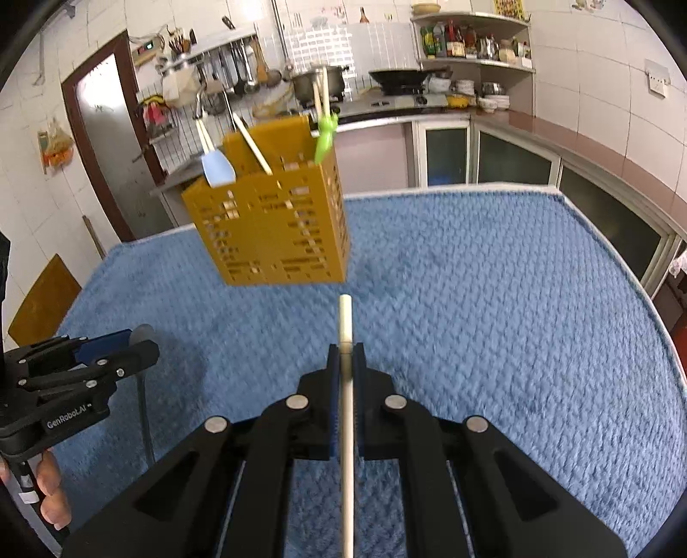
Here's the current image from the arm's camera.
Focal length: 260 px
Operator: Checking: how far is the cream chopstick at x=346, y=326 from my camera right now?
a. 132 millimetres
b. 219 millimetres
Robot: a
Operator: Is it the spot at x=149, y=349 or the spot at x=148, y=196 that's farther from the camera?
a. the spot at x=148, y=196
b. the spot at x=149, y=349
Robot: a
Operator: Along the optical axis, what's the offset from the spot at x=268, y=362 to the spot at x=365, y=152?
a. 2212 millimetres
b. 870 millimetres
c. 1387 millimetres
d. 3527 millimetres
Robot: b
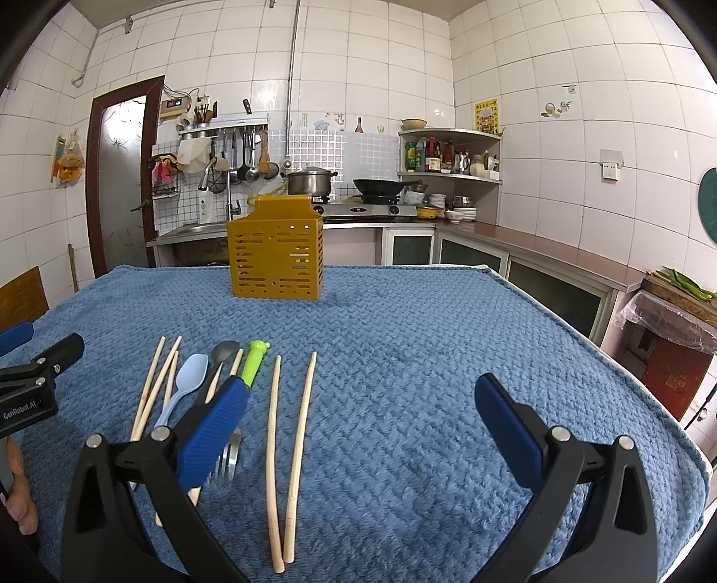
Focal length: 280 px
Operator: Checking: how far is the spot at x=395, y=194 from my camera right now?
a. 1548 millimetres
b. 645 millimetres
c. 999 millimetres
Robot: a
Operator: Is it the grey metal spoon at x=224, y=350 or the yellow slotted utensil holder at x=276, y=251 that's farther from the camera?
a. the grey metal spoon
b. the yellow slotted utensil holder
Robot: b
